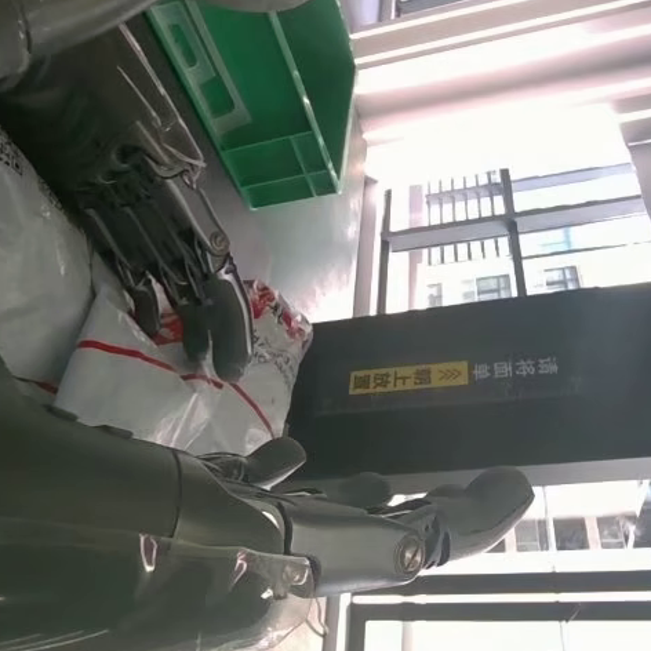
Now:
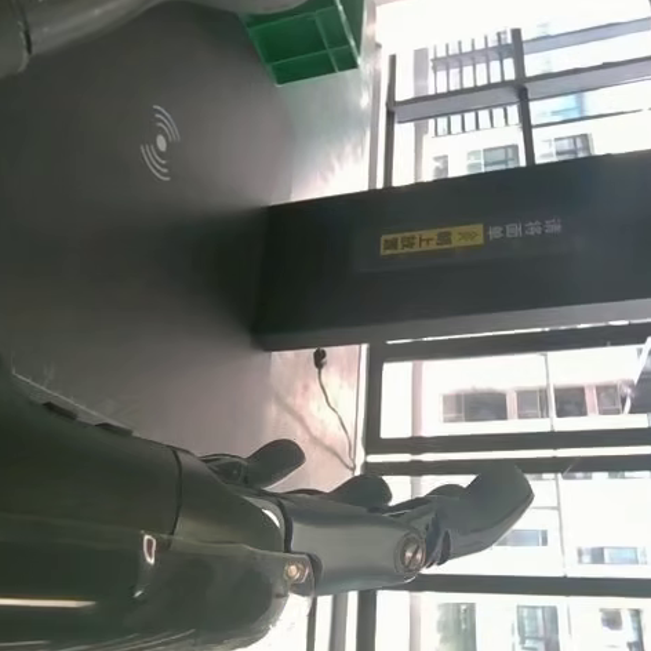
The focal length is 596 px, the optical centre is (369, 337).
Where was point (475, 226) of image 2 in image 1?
[458, 364]
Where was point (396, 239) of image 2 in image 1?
[368, 376]
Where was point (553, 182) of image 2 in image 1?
[544, 315]
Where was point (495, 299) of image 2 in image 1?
[482, 449]
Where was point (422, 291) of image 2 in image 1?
[397, 437]
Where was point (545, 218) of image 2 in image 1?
[539, 356]
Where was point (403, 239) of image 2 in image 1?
[376, 376]
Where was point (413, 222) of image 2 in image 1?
[386, 357]
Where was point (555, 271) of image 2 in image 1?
[551, 417]
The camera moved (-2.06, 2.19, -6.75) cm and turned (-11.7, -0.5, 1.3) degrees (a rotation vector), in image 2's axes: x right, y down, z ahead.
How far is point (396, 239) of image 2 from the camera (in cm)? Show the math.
Same point in image 1: (368, 376)
Lens distortion: small
Corrected for the turn = (368, 376) rotated by (11.7, 0.5, -1.3) degrees = (373, 254)
Disparity in x = 373 - 396 = -23 px
Pixels from centre = 373 - 369 = 4 px
Depth = (focal length * move right - pixels from centre * move ahead) / disparity = (596 * (-2.06) - 4 * (-6.75)) / (-23) = (-1227.76 - (-27)) / (-23) = -1200.76 / (-23) = 52.2 cm
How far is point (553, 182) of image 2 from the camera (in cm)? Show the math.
Same point in image 1: (544, 315)
Lens distortion: small
Corrected for the turn = (544, 315) rotated by (11.7, 0.5, -1.3) degrees = (553, 186)
Disparity in y = 186 - 182 = 4 px, too small to triangulate
Depth by eye ~ 50.9 cm
